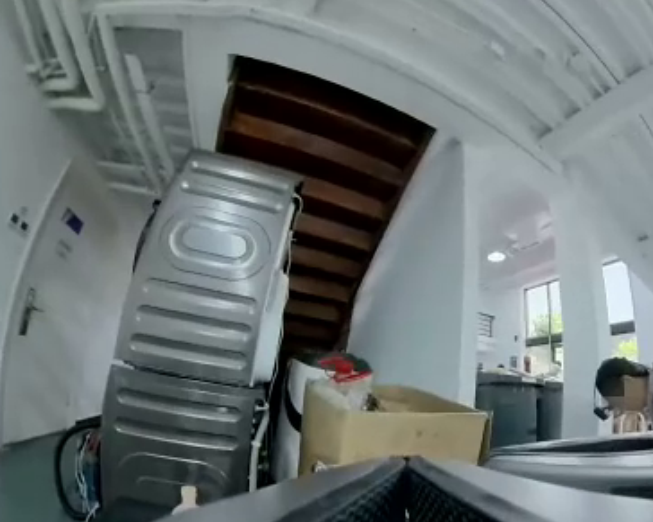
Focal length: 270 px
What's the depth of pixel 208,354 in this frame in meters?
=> 0.86 m.
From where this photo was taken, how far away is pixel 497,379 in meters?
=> 1.08 m.
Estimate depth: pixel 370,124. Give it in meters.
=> 1.65 m.
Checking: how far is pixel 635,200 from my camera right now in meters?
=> 1.42 m.
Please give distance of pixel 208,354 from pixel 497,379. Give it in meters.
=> 1.29 m.
